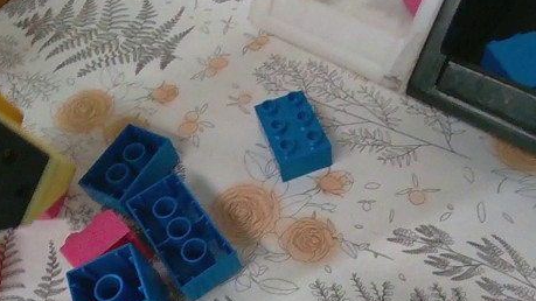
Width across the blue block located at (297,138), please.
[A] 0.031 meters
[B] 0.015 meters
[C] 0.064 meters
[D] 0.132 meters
A
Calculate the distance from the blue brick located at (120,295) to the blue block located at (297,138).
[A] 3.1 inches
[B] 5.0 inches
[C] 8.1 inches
B
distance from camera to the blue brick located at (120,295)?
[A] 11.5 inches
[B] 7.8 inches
B
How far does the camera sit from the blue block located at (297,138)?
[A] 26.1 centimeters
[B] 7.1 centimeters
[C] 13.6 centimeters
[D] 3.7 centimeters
A
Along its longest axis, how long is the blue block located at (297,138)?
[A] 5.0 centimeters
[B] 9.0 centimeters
A
